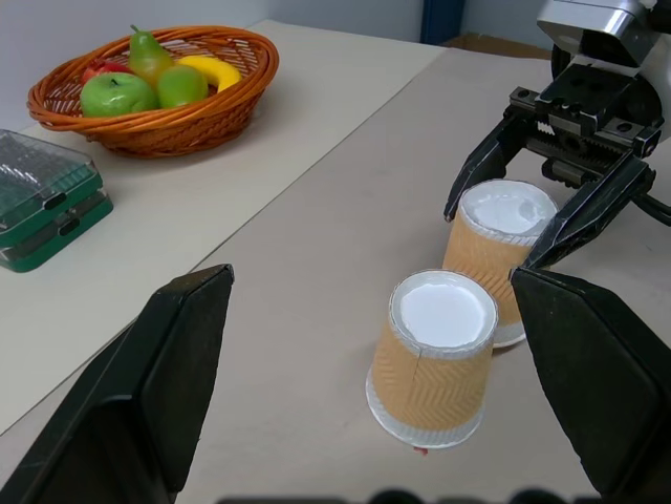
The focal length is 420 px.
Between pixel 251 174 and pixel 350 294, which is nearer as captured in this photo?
pixel 350 294

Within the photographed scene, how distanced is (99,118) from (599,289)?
0.436m

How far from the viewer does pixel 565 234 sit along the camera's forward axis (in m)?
0.200

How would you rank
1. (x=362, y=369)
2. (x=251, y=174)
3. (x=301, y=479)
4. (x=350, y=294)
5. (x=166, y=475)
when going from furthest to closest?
(x=251, y=174) > (x=350, y=294) > (x=362, y=369) > (x=301, y=479) > (x=166, y=475)

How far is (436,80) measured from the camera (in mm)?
589

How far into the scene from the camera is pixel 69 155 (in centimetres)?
37.9

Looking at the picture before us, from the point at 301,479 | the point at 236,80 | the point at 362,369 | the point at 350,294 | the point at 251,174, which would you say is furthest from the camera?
the point at 236,80

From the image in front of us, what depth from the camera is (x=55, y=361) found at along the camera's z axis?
0.283 meters

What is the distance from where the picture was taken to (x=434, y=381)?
19.8 centimetres

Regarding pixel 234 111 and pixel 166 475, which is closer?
pixel 166 475

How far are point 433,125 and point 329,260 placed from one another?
0.252 meters

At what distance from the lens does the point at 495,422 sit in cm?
23.4

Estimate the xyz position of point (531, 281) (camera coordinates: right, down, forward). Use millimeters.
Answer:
(45, 7, 95)

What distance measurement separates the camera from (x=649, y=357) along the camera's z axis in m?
0.063

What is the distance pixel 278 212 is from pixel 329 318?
0.133m

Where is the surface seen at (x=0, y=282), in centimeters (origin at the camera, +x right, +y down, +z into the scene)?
(-28.1, 2.6, 34.2)

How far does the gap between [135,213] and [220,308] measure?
351 millimetres

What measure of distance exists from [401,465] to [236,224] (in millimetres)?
245

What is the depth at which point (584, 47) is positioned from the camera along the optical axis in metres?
0.201

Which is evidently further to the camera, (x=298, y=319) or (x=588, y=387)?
(x=298, y=319)

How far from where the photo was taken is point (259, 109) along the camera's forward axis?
535 millimetres

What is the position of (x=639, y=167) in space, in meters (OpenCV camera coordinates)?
(0.140, -0.039, 0.191)

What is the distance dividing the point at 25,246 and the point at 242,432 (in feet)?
0.821
